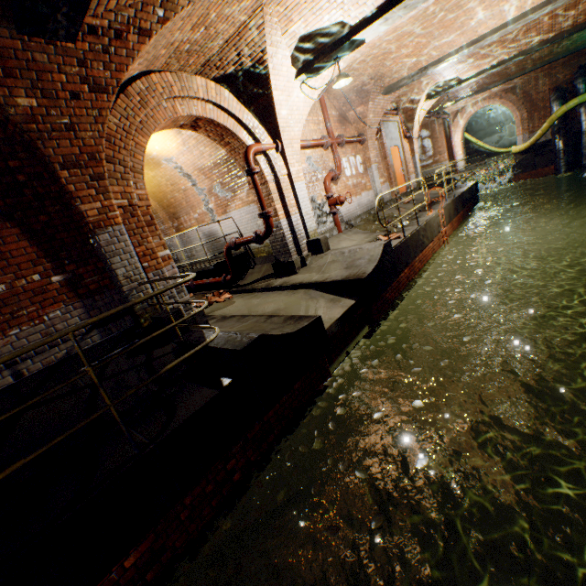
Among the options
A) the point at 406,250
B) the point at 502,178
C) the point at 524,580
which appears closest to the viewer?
the point at 524,580

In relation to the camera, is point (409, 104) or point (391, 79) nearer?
point (391, 79)

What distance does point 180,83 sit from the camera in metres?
5.60

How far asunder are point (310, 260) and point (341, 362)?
3.48 metres

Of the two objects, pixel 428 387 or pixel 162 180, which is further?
pixel 162 180

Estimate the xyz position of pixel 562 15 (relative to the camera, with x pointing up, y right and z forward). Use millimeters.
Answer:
(8936, 8671, 9422)

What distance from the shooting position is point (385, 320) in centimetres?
685

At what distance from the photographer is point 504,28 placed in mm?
7758

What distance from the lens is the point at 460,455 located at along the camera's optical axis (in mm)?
6844

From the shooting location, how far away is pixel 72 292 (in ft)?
14.1

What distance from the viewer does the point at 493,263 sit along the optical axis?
1634 cm

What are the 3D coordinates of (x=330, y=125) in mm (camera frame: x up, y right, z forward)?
(5315, 1209, 9320)

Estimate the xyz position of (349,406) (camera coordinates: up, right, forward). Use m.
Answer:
(-2.28, 1.13, 5.86)

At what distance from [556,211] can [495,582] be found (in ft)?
64.9

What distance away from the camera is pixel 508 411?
7.81m

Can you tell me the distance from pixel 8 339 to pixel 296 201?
6.44 meters

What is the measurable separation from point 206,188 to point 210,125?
11.2 ft

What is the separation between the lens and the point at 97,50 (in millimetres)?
3758

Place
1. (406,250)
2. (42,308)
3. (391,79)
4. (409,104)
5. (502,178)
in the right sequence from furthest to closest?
(502,178)
(409,104)
(391,79)
(406,250)
(42,308)

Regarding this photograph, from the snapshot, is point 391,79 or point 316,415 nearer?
point 316,415

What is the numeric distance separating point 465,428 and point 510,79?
17.7 m

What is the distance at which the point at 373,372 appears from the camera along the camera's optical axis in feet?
21.9

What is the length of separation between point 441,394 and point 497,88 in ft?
67.6
